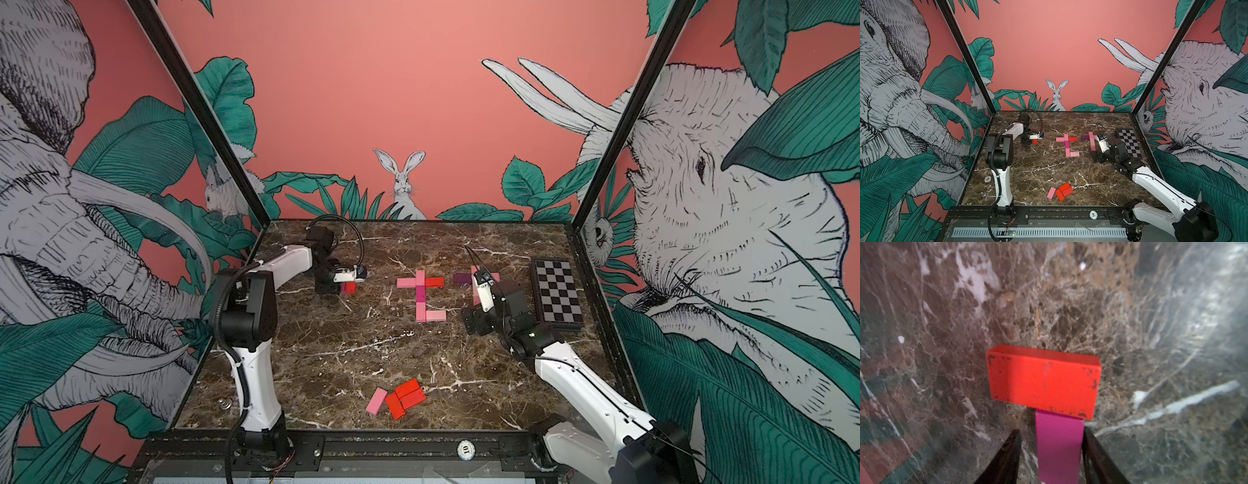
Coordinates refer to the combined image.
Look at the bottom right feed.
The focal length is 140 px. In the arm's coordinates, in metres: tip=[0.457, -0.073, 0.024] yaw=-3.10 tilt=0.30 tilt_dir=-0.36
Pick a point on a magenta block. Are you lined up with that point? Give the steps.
Magenta block: at (1060, 447)
Going straight down, the gripper lands at: (1051, 436)
Gap right in the picture ≈ 0.009 m
Gap up in the picture ≈ 0.004 m
Picture right, in the arm's axes = (cos(yaw), sin(yaw)) = (cos(-3.10), sin(-3.10)) = (-0.999, -0.042)
Picture up, in the arm's axes = (-sin(yaw), cos(yaw)) = (0.042, -0.999)
Move = gap right × picture right + gap up × picture up = 0.009 × (-0.999, -0.042) + 0.004 × (0.042, -0.999) = (-0.009, -0.004) m
Target = tip + move = (0.457, -0.073) + (-0.009, -0.004) = (0.448, -0.077) m
Distance to move = √((-0.009)² + (-0.004)²) = 0.010 m
Lined up (within 0.02 m)? 0.010 < 0.02, so yes
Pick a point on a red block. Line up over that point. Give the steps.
Red block: at (1043, 382)
Going straight down, the gripper lands at: (1051, 436)
Gap right in the picture ≈ -0.002 m
Gap up in the picture ≈ 0.044 m
Picture right, in the arm's axes = (cos(yaw), sin(yaw)) = (cos(-3.10), sin(-3.10)) = (-0.999, -0.042)
Picture up, in the arm's axes = (-sin(yaw), cos(yaw)) = (0.042, -0.999)
Move = gap right × picture right + gap up × picture up = -0.002 × (-0.999, -0.042) + 0.044 × (0.042, -0.999) = (0.004, -0.044) m
Target = tip + move = (0.457, -0.073) + (0.004, -0.044) = (0.461, -0.117) m
Distance to move = √(0.004² + (-0.044)²) = 0.044 m
Already lined up (within 0.02 m)? 0.044 ≥ 0.02, so no
